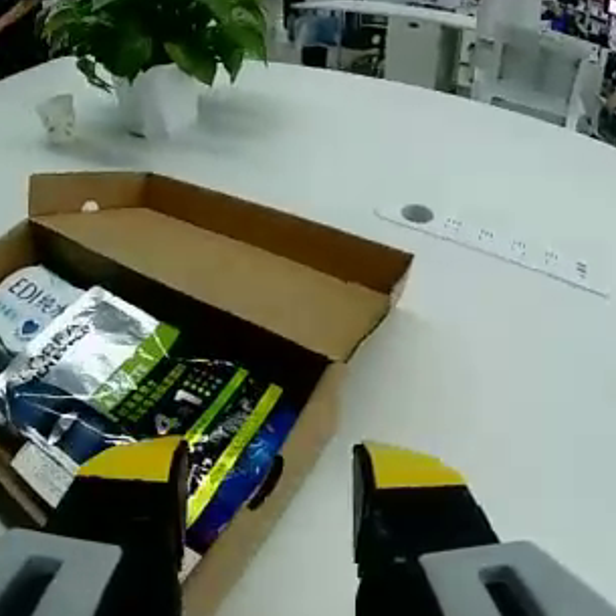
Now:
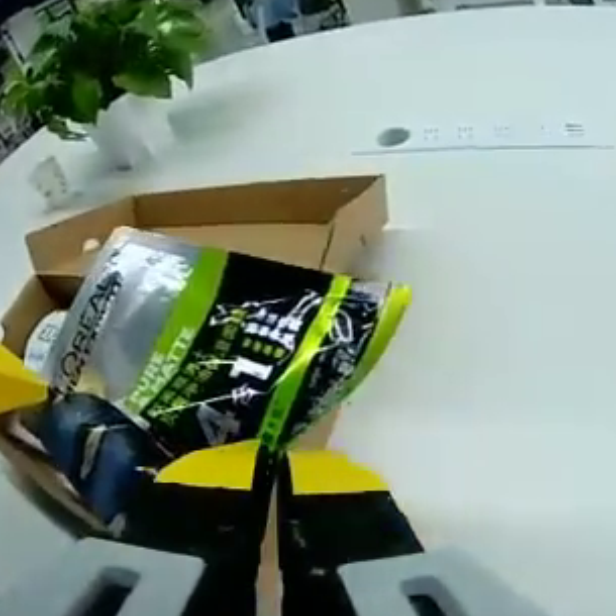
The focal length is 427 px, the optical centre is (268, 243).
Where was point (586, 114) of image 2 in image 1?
[598, 258]
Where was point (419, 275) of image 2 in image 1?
[413, 362]
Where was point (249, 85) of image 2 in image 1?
[285, 101]
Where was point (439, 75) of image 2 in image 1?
[472, 167]
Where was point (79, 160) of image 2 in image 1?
[94, 108]
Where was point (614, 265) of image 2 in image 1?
[586, 410]
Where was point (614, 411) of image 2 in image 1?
[553, 539]
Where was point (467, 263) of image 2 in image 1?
[460, 366]
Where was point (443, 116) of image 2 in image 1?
[468, 210]
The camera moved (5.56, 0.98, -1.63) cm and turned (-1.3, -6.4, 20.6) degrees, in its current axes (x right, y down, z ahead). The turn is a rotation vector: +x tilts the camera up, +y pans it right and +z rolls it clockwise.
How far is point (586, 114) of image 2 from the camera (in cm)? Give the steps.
In image 1: (598, 258)
Lens distortion: too large to triangulate
Estimated depth ≈ 37.3 cm
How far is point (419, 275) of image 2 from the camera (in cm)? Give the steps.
In image 1: (413, 362)
Lens distortion: too large to triangulate
Estimated depth ≈ 31.4 cm
